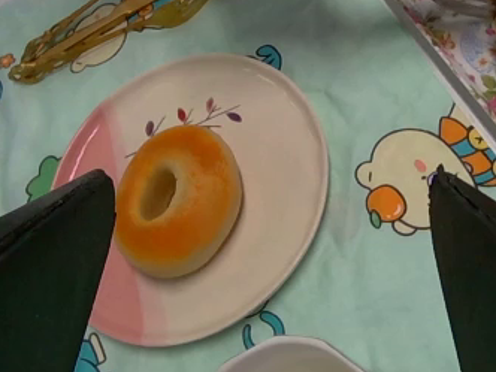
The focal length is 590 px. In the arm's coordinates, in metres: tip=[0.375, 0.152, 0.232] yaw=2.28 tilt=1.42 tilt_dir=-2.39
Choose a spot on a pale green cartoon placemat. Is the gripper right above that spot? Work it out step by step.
Pale green cartoon placemat: at (363, 292)
Where the gripper would land: (383, 336)
Error right in the image ≈ -0.010 m
Error up in the image ≈ 0.025 m
Image right, in the arm's axes = (cos(yaw), sin(yaw)) = (cos(2.28), sin(2.28)) = (-0.651, 0.759)
Image up, in the arm's axes = (-sin(yaw), cos(yaw)) = (-0.759, -0.651)
Move = error right * image right + error up * image up = -0.010 * (-0.651, 0.759) + 0.025 * (-0.759, -0.651) = (-0.012, -0.024) m
New position = tip + move = (0.375, 0.152) + (-0.012, -0.024) = (0.363, 0.128) m
Length of the move = sqrt((-0.012)^2 + (-0.024)^2) = 0.027 m
Lined up (within 0.02 m)? 0.027 >= 0.02, so no
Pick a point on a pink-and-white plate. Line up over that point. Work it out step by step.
Pink-and-white plate: at (227, 93)
Where the gripper would land: (383, 336)
Error right in the image ≈ -0.103 m
Error up in the image ≈ 0.172 m
Image right, in the arm's axes = (cos(yaw), sin(yaw)) = (cos(2.28), sin(2.28)) = (-0.651, 0.759)
Image up, in the arm's axes = (-sin(yaw), cos(yaw)) = (-0.759, -0.651)
Move = error right * image right + error up * image up = -0.103 * (-0.651, 0.759) + 0.172 * (-0.759, -0.651) = (-0.063, -0.190) m
New position = tip + move = (0.375, 0.152) + (-0.063, -0.190) = (0.312, -0.038) m
Length of the move = sqrt((-0.063)^2 + (-0.190)^2) = 0.200 m
Lined up to begin with (within 0.02 m)? 0.200 >= 0.02, so no
